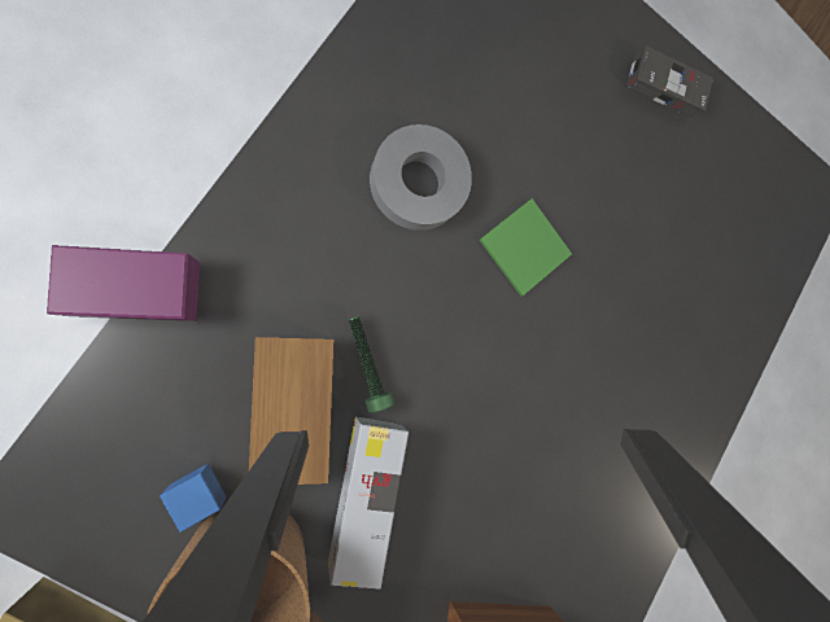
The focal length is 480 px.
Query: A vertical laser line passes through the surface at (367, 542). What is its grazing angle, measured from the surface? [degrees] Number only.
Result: 90
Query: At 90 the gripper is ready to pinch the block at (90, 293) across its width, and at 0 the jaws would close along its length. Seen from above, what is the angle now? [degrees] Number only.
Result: 2
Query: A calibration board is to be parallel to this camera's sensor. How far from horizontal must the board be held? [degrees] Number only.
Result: 13
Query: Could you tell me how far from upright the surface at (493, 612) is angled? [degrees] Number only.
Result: 0
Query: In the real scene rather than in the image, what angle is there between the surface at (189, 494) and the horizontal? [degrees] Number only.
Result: 0
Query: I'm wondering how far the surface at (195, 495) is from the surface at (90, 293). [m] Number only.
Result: 0.131
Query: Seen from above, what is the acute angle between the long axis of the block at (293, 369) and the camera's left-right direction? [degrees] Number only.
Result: 88
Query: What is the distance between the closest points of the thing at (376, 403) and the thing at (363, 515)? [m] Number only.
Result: 0.005
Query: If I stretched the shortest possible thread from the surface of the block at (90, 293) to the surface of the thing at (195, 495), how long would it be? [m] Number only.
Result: 0.092
